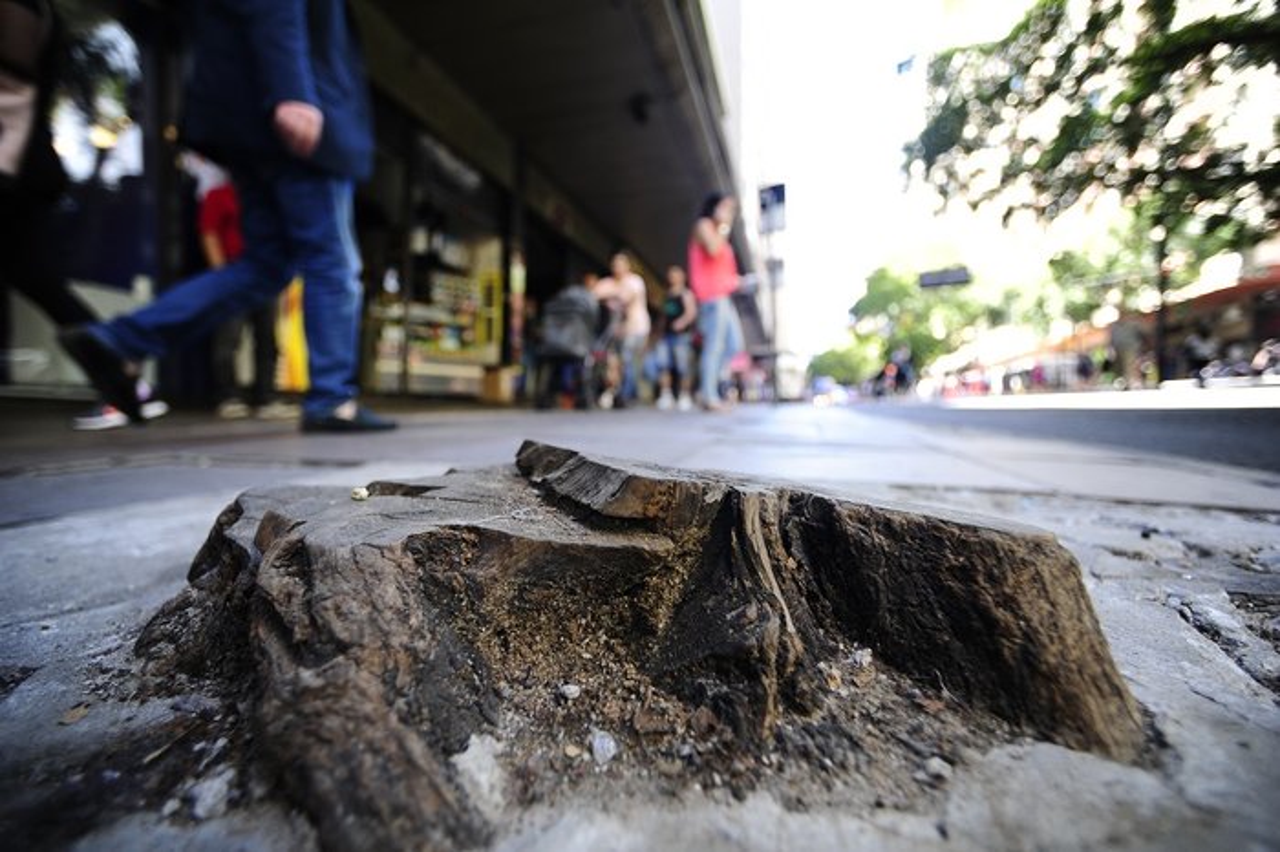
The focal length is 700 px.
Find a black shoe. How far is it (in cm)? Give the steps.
Location: (103, 370)
Edge pixels: (68, 330), (145, 421)
Apparent span = √((145 - 68)² + (421 - 330)²) = 119 px
Physical span ≈ 32.0 cm
Depth = focal length · physical span / apparent span = 700 · 32.0 / 119 = 188.2 cm
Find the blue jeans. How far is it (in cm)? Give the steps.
Location: (266, 267)
Edge pixels: (130, 359), (353, 231)
Apparent span = √((353 - 130)² + (359 - 231)²) = 257 px
Physical span ≈ 73.1 cm
Depth = focal length · physical span / apparent span = 700 · 73.1 / 257 = 199.1 cm
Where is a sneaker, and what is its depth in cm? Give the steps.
Location: (117, 415)
Edge pixels: (72, 426), (167, 403)
Apparent span = √((167 - 72)² + (426 - 403)²) = 98 px
Physical span ≈ 29.6 cm
Depth = focal length · physical span / apparent span = 700 · 29.6 / 98 = 211.4 cm
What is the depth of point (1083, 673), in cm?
73.5
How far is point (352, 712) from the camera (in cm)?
66.8
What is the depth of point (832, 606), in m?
0.803
